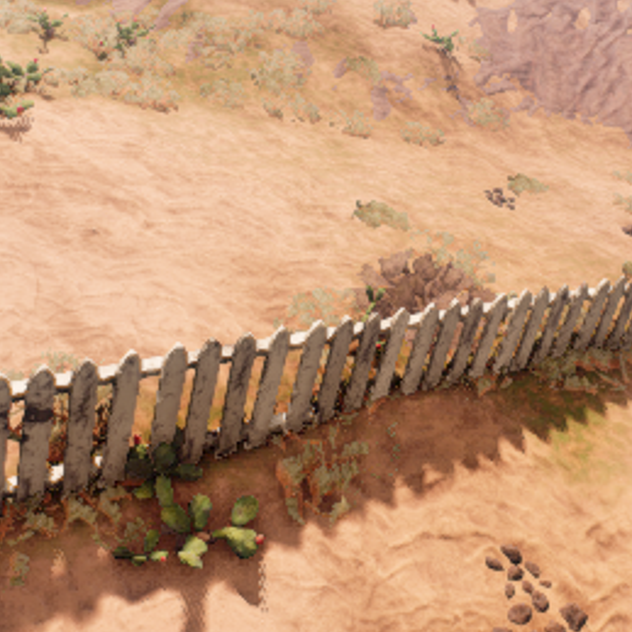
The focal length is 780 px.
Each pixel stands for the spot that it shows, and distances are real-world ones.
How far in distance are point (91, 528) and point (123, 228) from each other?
324 cm

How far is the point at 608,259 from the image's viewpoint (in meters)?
9.56

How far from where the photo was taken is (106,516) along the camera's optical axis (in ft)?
17.9

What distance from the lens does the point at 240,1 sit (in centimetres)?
1296

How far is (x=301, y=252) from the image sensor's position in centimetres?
810

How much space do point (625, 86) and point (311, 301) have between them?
9813 mm

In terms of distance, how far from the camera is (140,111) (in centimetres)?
1028

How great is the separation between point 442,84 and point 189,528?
30.8ft

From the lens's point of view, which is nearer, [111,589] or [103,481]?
[111,589]

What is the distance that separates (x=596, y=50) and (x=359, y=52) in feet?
17.2

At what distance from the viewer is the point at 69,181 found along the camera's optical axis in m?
8.33

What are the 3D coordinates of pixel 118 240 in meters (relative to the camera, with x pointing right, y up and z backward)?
(-1.79, 0.78, -7.60)

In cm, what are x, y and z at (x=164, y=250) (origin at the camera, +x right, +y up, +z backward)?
(-137, 69, -760)

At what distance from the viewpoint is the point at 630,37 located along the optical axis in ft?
47.1

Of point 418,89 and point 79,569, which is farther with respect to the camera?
point 418,89

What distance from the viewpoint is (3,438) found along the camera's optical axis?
4978 mm

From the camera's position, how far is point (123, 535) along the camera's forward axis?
5401 mm

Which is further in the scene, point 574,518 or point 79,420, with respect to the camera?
point 574,518

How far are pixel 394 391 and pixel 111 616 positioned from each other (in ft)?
8.41

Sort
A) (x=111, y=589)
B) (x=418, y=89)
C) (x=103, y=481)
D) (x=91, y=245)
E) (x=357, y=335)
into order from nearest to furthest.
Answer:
(x=111, y=589) → (x=103, y=481) → (x=357, y=335) → (x=91, y=245) → (x=418, y=89)

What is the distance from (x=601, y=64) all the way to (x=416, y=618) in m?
12.2

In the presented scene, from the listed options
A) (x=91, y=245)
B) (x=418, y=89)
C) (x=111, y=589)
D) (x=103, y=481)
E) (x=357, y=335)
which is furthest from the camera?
(x=418, y=89)

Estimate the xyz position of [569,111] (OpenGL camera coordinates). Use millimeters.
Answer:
(4752, 3821, -13693)
